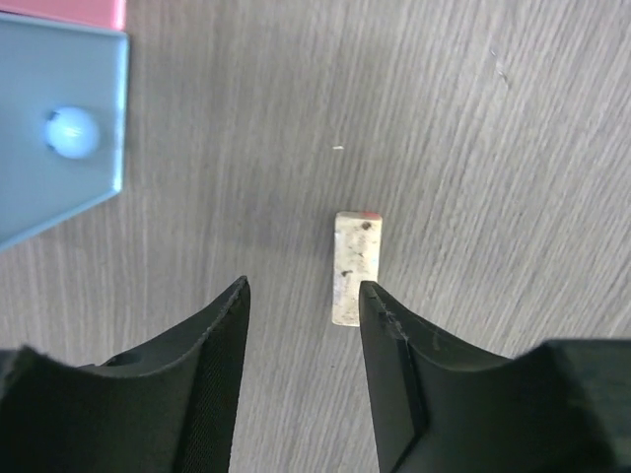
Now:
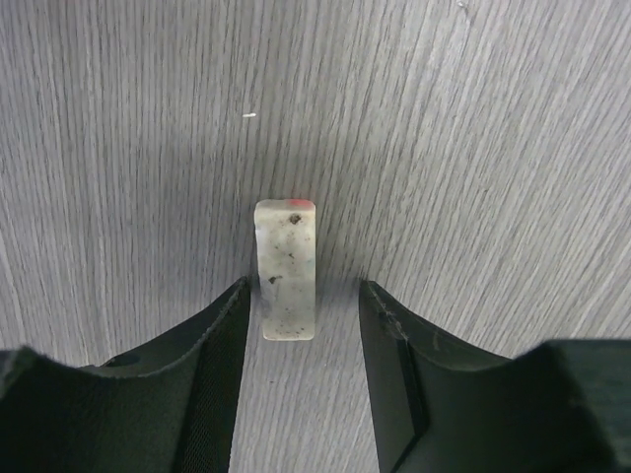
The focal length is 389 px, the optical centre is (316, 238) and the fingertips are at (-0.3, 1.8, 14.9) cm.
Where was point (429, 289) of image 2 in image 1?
[471, 295]
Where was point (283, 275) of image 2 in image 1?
[353, 270]
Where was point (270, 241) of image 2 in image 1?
[346, 242]
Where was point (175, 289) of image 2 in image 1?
[266, 279]
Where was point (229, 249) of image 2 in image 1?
[311, 249]
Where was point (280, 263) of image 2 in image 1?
[352, 260]
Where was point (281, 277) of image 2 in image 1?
[351, 271]
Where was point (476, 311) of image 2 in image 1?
[512, 318]
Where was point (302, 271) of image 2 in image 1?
[368, 268]
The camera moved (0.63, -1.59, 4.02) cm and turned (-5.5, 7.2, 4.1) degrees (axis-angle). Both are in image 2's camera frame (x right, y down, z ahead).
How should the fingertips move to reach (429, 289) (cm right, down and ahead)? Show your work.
In image 1: (471, 295)
Lens distortion: small
Without the rotation = (471, 295) rotated by (5.5, -7.2, -4.1) degrees = (418, 247)
Shift in y = 247 - 289 = -42 px
Pixels from centre = 247 - 238 = 9 px
Depth = (focal length · move down - pixels from centre · move ahead) / shift = (389 · (-1.59) - 9 · 4.02) / (-42) = (-618.51 - 36.18) / (-42) = -654.69 / (-42) = 15.6 cm
Right of the camera = (x - centre x) · depth / focal length = (429 - 316) · 15.6 / 389 = 4.5 cm
Down from the camera = (y - centre y) · depth / focal length = (289 - 238) · 15.6 / 389 = 2.0 cm
Offset = (right, down, depth) - fingertips = (4.5, 2.0, 15.6) - (-0.3, 1.8, 14.9) = (4.8, 0.2, 0.7) cm
If I closed now, would that point be between the fingertips? maybe
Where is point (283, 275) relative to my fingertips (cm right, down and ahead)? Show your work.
In image 1: (353, 270)
Lens distortion: small
Without the rotation = (353, 270) rotated by (5.5, -7.2, -4.1) degrees = (305, 232)
Shift in y = 232 - 275 = -43 px
Pixels from centre = 232 - 238 = -6 px
Depth = (focal length · move down - pixels from centre · move ahead) / shift = (389 · (-1.59) - (-6) · 4.02) / (-43) = (-618.51 - (-24.12)) / (-43) = -594.39 / (-43) = 13.8 cm
Right of the camera = (x - centre x) · depth / focal length = (283 - 316) · 13.8 / 389 = -1.2 cm
Down from the camera = (y - centre y) · depth / focal length = (275 - 238) · 13.8 / 389 = 1.3 cm
Offset = (right, down, depth) - fingertips = (-1.2, 1.3, 13.8) - (-0.3, 1.8, 14.9) = (-0.9, -0.5, -1.1) cm
If I closed now, would that point be between the fingertips? maybe
